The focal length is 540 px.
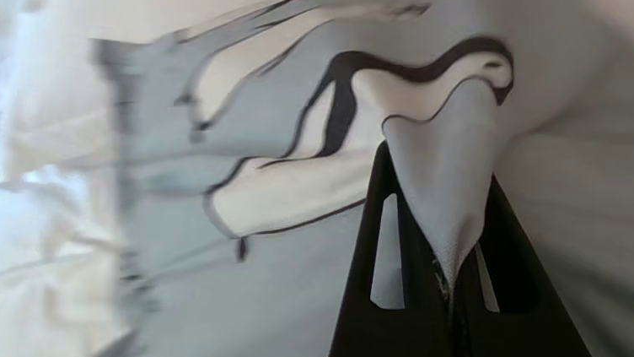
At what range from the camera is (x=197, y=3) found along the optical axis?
598 mm

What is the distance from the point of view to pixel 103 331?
606 mm

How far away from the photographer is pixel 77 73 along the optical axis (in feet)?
2.059

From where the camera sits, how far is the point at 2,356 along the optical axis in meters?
0.644

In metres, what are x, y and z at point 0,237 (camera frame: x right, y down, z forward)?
(-0.383, 0.072, 0.723)

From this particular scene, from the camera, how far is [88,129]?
664 millimetres

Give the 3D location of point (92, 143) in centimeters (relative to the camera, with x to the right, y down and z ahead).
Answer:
(-25.9, -4.2, 67.5)

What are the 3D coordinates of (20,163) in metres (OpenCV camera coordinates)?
(-0.337, -0.018, 0.675)

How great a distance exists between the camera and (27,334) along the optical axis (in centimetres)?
64.3

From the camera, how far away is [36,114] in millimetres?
651

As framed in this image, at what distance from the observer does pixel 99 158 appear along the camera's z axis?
2.295ft

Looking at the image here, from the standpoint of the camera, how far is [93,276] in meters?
0.643
